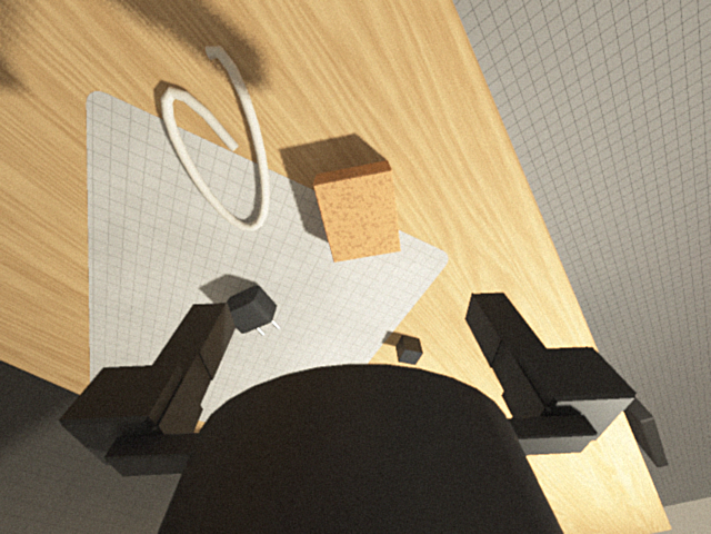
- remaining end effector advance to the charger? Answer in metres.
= 0.098
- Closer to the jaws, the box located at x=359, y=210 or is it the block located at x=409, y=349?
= box
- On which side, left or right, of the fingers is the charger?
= left
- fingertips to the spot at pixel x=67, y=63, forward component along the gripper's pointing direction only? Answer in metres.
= 0.126
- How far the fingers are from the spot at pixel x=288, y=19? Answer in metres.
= 0.174
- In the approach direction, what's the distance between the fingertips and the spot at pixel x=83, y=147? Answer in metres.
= 0.126
